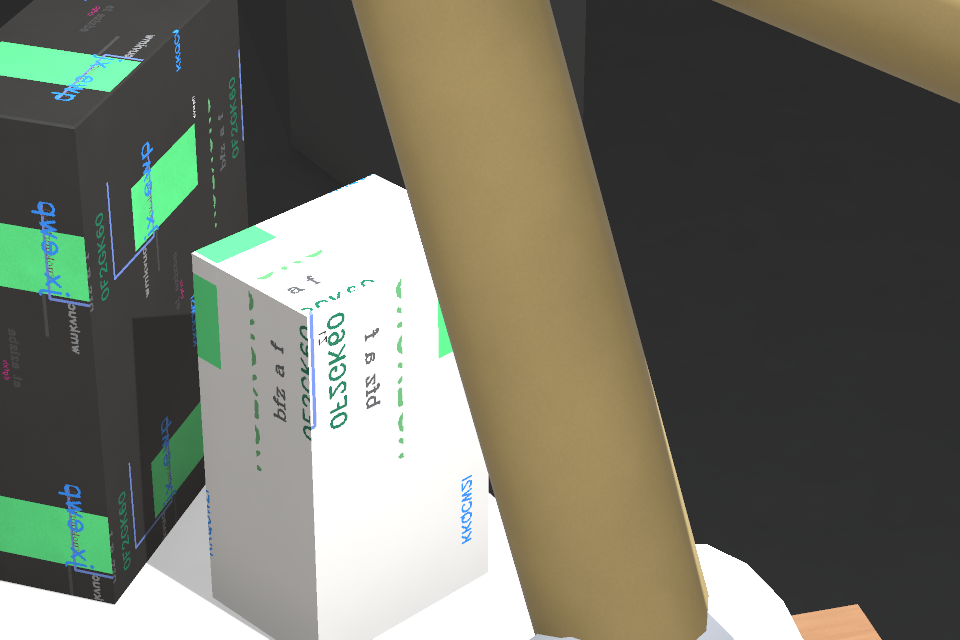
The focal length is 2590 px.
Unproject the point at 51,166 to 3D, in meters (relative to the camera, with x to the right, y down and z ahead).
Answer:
(-0.151, -0.054, 0.911)

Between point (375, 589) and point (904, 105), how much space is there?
1.89 m

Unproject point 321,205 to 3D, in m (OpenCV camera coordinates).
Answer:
(-0.059, -0.043, 0.960)

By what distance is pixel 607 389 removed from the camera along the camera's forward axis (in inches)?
26.29

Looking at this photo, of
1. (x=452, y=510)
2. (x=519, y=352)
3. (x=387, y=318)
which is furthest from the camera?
(x=452, y=510)

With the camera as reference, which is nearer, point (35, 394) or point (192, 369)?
point (35, 394)

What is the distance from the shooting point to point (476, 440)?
38.81 inches

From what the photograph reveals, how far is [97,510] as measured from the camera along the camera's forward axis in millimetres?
983

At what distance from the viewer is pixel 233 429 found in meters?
0.95

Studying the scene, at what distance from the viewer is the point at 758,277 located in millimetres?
2450

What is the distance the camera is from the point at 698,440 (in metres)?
2.21

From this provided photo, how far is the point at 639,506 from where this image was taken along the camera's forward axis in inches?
26.63

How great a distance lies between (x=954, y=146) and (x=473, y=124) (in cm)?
210.7

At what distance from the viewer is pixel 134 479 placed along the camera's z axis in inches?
39.44

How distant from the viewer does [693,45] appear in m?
2.90

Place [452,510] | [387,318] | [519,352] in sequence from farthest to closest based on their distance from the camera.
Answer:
[452,510]
[387,318]
[519,352]

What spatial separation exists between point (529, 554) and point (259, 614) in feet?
1.05

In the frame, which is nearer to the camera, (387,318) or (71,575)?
(387,318)

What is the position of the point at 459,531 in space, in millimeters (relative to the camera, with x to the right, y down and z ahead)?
(-8, 82, 1000)

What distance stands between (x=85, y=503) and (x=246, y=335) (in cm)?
11.0

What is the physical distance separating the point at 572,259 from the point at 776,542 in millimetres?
1448

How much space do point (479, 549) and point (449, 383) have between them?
85mm
